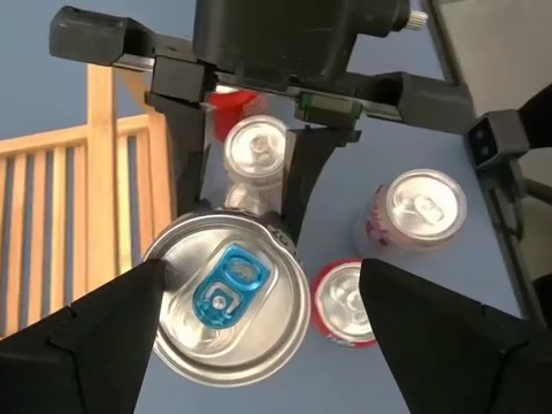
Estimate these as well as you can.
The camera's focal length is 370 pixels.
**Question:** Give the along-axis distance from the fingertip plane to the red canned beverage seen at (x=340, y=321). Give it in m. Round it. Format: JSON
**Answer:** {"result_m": 0.13}

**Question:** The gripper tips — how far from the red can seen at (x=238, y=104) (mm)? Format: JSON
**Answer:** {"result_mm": 269}

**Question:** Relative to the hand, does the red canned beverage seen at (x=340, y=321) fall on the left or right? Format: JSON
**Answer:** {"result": "right"}

